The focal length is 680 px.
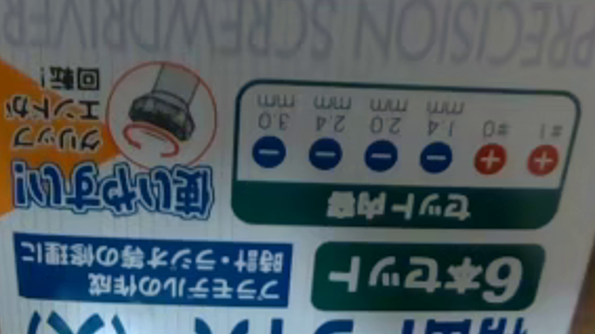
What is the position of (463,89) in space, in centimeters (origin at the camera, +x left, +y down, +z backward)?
(-1.8, -0.8, -7.6)

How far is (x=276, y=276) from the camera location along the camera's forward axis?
0.080 m

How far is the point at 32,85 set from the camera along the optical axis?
7.2 cm

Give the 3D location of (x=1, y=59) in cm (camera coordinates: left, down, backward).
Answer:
(3.2, -1.2, -7.2)

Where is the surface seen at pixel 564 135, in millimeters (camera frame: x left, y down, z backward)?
(-29, -3, -79)

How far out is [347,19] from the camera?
73 mm

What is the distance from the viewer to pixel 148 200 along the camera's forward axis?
0.076 meters

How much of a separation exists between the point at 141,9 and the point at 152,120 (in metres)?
0.012

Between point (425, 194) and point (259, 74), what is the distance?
0.023 metres

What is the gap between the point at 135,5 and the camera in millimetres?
71

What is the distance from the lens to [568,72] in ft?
0.253

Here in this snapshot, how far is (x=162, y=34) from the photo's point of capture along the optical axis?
0.236 feet

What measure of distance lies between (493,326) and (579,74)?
0.104 feet

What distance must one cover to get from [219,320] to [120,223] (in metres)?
0.017

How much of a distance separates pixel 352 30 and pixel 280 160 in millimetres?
16

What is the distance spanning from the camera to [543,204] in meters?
0.082

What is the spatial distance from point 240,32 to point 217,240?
0.024 meters

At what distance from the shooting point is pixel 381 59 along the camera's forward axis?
74mm
